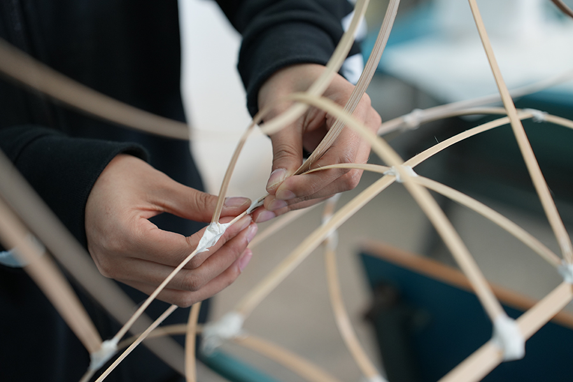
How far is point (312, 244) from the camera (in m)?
0.230
